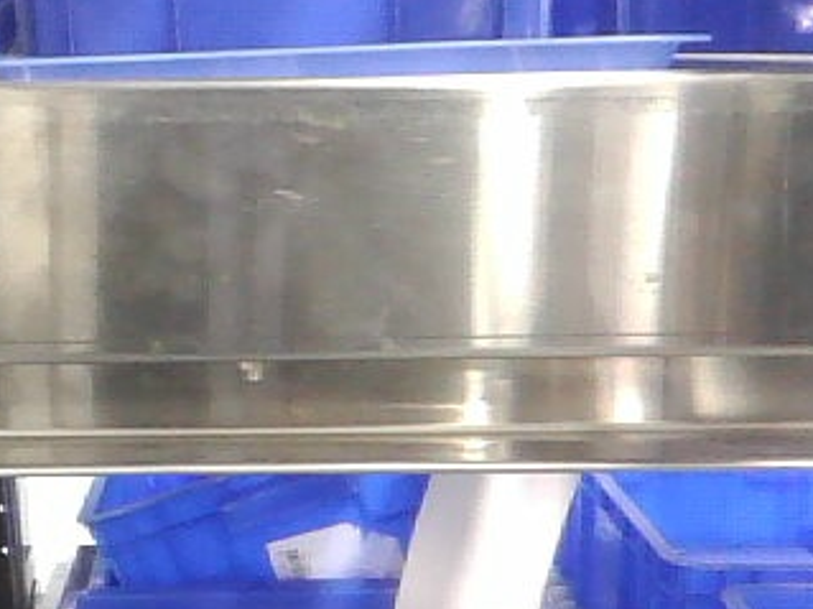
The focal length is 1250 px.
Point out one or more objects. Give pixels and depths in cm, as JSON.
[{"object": "blue plastic tray", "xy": [536, 49], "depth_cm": 53.7}, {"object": "stainless steel shelf rail", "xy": [220, 268], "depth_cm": 31.2}]
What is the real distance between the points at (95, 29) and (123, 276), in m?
0.53
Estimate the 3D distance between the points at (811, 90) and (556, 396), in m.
0.10
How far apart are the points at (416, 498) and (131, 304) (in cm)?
65.5
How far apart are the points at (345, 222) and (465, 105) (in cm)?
4.0
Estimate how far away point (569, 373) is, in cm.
34.8
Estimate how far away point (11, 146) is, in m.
0.30
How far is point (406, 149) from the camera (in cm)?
30.3
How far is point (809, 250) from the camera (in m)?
0.31
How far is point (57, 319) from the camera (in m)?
0.31
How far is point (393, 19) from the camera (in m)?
0.79
